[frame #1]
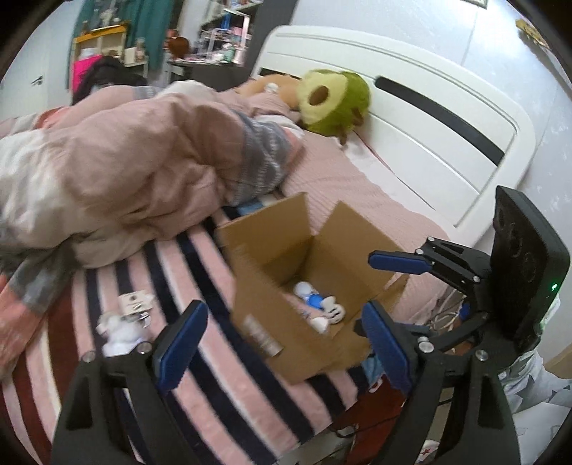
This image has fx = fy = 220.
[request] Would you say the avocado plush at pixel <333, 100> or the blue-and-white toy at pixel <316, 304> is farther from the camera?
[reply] the avocado plush
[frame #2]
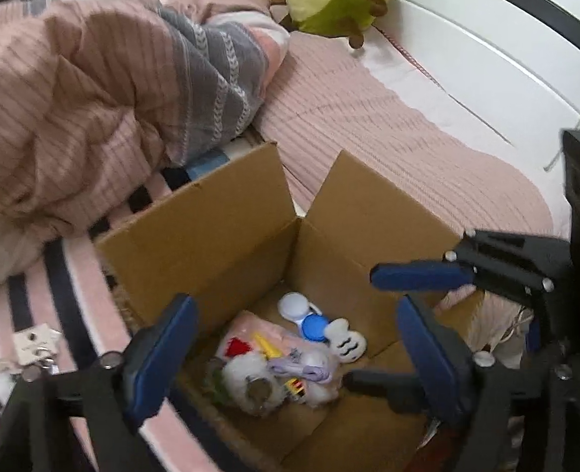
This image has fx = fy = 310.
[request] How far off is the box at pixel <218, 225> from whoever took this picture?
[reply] 0.203 meters
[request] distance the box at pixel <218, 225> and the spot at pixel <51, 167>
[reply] 0.212 meters
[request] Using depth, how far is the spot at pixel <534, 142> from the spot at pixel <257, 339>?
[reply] 0.601 meters
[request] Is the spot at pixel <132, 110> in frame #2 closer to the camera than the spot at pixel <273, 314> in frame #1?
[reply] nope
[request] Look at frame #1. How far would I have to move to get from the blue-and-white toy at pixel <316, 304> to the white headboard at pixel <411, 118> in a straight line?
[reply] 0.672 meters
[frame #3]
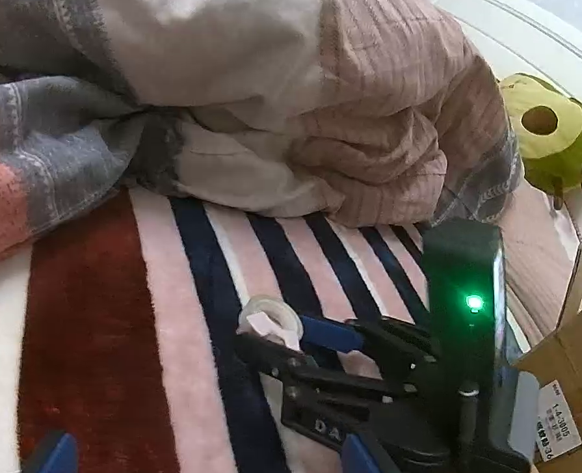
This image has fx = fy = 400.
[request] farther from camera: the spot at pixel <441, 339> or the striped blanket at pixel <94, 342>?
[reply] the striped blanket at pixel <94, 342>
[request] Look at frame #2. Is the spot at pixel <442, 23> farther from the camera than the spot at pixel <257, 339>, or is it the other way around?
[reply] the spot at pixel <442, 23>
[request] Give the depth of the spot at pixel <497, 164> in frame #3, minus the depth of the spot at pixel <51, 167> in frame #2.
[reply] 0.247 meters
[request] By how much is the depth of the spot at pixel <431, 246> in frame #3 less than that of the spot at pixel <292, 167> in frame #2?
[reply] 0.271 meters
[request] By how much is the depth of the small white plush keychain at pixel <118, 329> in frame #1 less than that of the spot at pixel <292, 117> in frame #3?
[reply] 0.111 meters
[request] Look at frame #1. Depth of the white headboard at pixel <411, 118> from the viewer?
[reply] 0.561 meters
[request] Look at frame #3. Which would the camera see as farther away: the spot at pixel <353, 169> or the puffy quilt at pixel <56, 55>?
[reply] the spot at pixel <353, 169>
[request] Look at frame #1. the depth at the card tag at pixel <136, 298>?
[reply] 0.287 meters
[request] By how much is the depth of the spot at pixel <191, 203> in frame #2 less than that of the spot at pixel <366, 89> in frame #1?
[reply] 0.355 meters
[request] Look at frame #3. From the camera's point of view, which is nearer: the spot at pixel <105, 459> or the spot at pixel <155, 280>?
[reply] the spot at pixel <105, 459>
